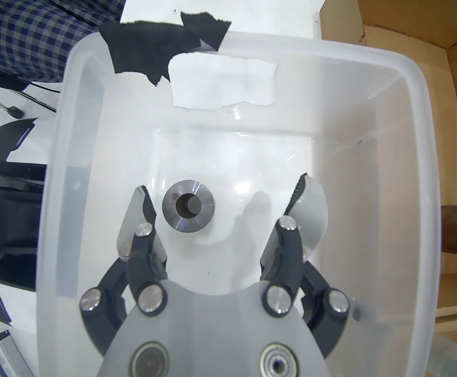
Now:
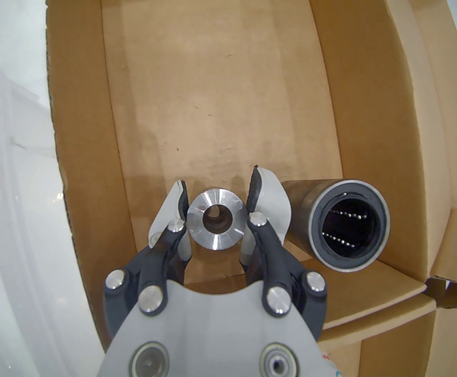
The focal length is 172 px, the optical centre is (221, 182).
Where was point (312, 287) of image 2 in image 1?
on the gripper
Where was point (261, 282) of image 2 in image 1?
on the gripper
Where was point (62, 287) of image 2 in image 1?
[246, 254]
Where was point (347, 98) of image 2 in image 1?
out of view
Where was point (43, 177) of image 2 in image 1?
[258, 153]
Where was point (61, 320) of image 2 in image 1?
[231, 288]
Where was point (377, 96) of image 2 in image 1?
out of view
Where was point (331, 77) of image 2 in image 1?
out of view
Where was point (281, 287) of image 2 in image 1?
on the gripper
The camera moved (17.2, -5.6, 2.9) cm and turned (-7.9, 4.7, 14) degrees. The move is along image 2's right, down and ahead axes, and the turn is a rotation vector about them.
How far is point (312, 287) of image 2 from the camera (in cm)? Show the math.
Match in image 1: it moves with the camera, so can't triangulate
Depth by eye ≈ 6.5 cm
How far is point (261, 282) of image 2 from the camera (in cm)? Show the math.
Match in image 1: it moves with the camera, so can't triangulate
Depth by eye ≈ 6.3 cm
